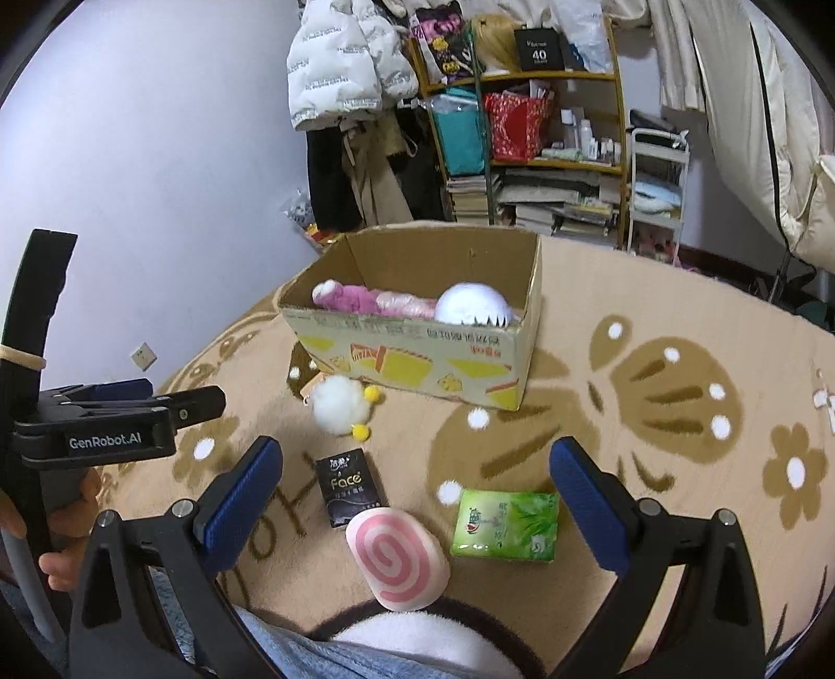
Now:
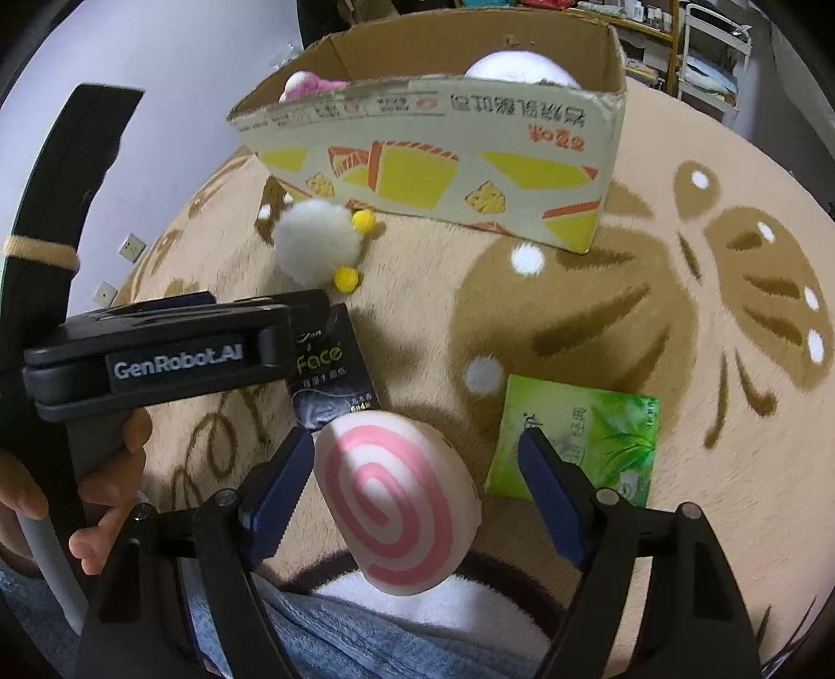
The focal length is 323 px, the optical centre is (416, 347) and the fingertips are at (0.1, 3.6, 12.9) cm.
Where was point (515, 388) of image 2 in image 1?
[466, 496]
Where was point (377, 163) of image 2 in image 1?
[382, 358]
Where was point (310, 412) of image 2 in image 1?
[340, 514]
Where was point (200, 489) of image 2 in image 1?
[242, 571]
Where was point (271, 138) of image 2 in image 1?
[310, 327]
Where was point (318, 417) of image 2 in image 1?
[345, 516]
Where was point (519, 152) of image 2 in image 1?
[466, 359]
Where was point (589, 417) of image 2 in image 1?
[509, 507]
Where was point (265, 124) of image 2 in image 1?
[308, 318]
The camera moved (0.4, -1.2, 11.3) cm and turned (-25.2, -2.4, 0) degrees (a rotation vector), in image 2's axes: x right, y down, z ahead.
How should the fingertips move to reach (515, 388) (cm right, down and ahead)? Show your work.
Same point in image 1: (466, 496)
Lens distortion: too large to triangulate
Depth ≈ 13.4 cm
Right of the camera ≈ 4.3 cm
Down from the camera ≈ 1.8 cm
Offset = (right, down, depth) - fingertips = (4.3, 1.8, 13.4) - (0.1, 3.6, 12.9) = (4.2, -1.8, 0.5) cm
Between the fingers? maybe
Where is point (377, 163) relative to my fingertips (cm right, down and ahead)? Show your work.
Same point in image 1: (382, 358)
Lens distortion: too large to triangulate
Depth ≈ 17.0 cm
Right of the camera ≈ -2.3 cm
Down from the camera ≈ -11.0 cm
Offset = (right, down, depth) - fingertips = (-2.3, -11.0, 17.0) - (0.1, 3.6, 12.9) = (-2.4, -14.6, 4.1) cm
Between the fingers? no
